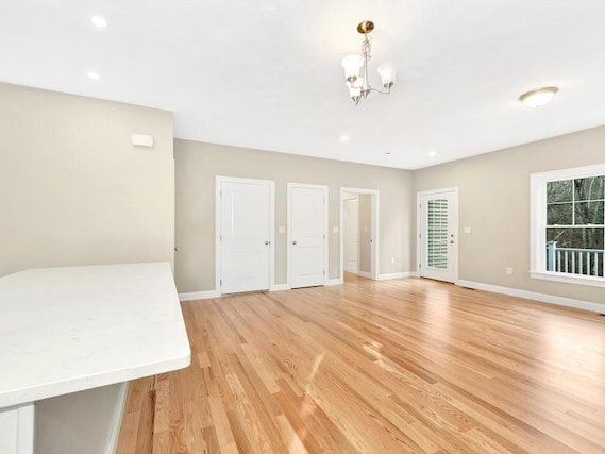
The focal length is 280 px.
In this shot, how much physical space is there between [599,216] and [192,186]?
6092 millimetres

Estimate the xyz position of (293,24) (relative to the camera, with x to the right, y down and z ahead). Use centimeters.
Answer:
(-6, -143, 197)

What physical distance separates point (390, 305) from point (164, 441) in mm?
3410

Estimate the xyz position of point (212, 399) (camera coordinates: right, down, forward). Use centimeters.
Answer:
(-63, 121, 197)

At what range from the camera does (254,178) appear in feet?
16.5

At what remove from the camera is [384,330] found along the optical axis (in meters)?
3.23

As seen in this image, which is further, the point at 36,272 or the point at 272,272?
the point at 272,272

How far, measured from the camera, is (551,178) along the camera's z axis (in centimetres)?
439

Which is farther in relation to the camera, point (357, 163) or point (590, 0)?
point (357, 163)

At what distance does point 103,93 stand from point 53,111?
0.54 m

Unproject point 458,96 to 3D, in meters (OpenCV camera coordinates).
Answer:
(1.70, -1.41, 2.99)

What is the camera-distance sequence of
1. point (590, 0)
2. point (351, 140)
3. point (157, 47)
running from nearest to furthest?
point (590, 0)
point (157, 47)
point (351, 140)

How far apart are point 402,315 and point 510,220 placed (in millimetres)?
2891

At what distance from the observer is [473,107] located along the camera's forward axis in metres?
3.29

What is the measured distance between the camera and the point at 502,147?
490cm

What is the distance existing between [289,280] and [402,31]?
4.24m

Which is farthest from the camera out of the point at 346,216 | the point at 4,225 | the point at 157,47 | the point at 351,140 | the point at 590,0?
the point at 346,216

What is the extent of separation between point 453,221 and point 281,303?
406 centimetres

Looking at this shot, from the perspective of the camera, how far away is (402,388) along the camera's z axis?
2.07 metres

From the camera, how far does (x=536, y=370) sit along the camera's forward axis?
230cm

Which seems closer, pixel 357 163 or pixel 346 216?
pixel 357 163

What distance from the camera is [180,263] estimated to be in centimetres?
448

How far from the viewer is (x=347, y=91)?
293cm
